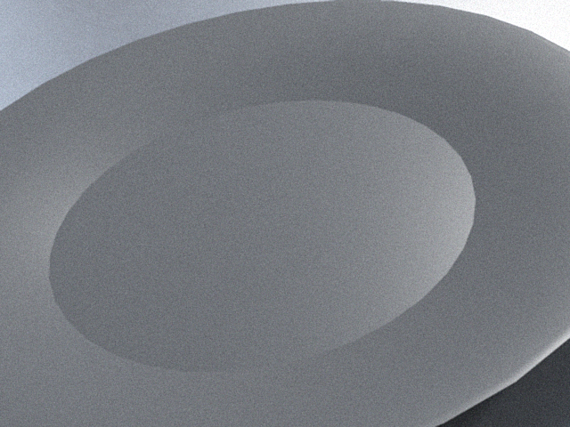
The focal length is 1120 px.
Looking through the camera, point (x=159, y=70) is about 477 mm away.
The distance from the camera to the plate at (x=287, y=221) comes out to 393 mm.
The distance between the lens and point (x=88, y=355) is 353 mm.
